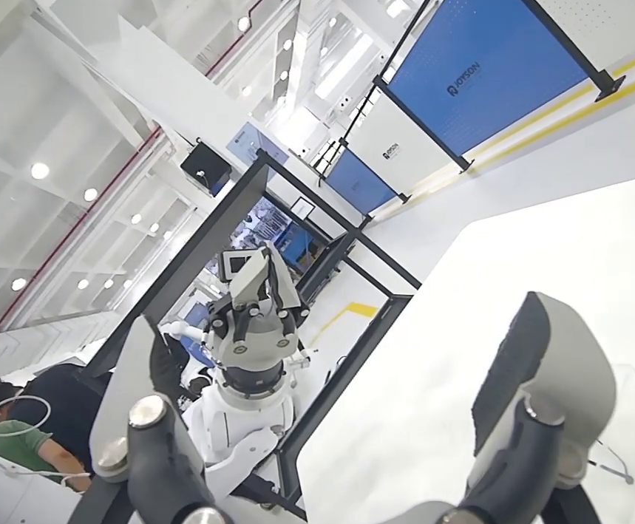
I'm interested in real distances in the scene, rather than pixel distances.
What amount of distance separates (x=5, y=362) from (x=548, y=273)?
17.308 feet

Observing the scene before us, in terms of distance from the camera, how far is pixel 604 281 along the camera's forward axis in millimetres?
327

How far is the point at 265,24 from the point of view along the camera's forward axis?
160.28 inches

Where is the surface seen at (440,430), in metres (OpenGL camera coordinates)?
(0.137, -0.190, -0.397)

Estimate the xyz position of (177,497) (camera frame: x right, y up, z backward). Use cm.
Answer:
(-2.5, -4.2, -6.7)

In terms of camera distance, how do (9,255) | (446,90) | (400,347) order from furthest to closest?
(9,255), (446,90), (400,347)

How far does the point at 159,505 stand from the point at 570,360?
88 millimetres

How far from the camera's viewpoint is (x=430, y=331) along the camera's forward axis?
0.57 metres

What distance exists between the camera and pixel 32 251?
13.118 feet

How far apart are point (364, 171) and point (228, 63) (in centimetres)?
241.2

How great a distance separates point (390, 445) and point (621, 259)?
1.133 ft

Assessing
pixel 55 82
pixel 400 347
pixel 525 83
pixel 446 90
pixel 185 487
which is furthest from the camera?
pixel 55 82

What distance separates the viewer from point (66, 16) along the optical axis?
6.996 ft

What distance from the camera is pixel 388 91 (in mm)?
2015

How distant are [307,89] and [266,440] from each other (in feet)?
15.39

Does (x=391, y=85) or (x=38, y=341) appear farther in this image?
(x=38, y=341)

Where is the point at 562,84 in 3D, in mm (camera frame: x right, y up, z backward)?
(1061, 776, -1448)

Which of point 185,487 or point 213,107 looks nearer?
point 185,487

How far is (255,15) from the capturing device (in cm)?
408.8

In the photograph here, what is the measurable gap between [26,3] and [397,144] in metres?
2.37

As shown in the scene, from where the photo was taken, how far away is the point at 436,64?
172.7 cm

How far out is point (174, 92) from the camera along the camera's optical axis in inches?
98.51
